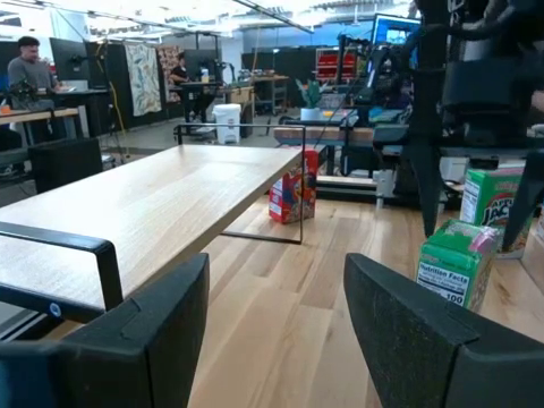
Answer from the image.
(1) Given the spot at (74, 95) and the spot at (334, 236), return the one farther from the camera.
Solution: Measured from the camera, the farther of the spot at (74, 95) and the spot at (334, 236) is the spot at (74, 95).
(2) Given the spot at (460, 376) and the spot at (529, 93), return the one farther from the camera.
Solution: Measured from the camera, the farther of the spot at (460, 376) and the spot at (529, 93) is the spot at (529, 93).
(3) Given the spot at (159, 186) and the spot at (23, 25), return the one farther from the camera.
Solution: Measured from the camera, the farther of the spot at (159, 186) and the spot at (23, 25) is the spot at (23, 25).
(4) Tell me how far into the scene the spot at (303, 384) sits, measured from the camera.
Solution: The distance from the camera to the spot at (303, 384) is 312mm.
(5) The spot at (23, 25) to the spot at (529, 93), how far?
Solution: A straight line from the spot at (23, 25) to the spot at (529, 93) would be 4384mm long.
